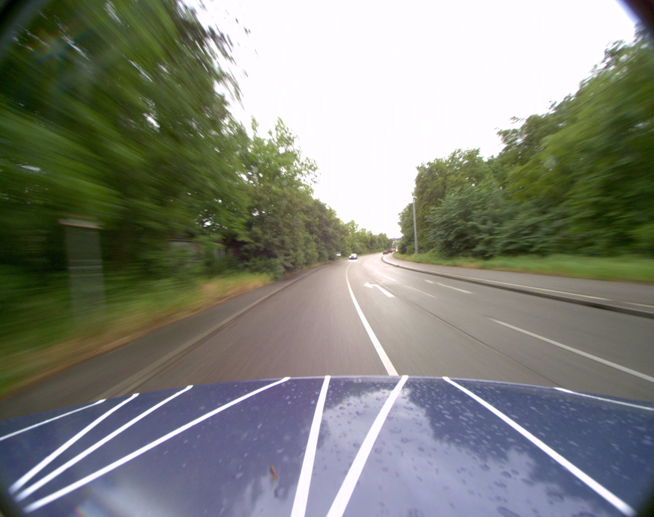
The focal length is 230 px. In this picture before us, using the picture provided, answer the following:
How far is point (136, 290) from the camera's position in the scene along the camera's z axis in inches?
252

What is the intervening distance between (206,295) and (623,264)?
1677cm

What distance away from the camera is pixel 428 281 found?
13357 mm

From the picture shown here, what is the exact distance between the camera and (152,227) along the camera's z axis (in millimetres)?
6467

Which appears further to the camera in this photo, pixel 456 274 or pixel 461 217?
pixel 461 217

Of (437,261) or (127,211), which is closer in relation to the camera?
(127,211)

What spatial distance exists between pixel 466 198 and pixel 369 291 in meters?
16.8

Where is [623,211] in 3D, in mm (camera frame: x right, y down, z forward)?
(14168, -2389, 11039)

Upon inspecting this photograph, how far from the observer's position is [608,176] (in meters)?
11.1

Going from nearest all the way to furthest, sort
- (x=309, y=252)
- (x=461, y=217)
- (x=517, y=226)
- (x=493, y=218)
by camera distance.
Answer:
(x=517, y=226) → (x=493, y=218) → (x=461, y=217) → (x=309, y=252)

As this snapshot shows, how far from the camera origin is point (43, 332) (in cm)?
359

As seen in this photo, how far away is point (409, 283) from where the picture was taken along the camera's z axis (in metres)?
13.0

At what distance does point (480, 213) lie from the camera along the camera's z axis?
22.9 meters

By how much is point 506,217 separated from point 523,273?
1173cm

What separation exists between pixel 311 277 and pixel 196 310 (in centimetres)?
1194

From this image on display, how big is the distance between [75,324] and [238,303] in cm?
417

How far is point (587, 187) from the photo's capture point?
41.2 feet

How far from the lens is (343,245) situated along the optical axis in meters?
66.0

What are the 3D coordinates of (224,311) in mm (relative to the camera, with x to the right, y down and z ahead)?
(-3135, 1521, 6950)

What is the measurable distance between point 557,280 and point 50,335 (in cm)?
1516

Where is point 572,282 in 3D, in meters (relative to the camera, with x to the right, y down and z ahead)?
(9.47, 0.83, 8.92)

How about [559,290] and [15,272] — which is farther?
[559,290]

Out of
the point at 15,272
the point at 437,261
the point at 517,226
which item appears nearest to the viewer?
the point at 15,272
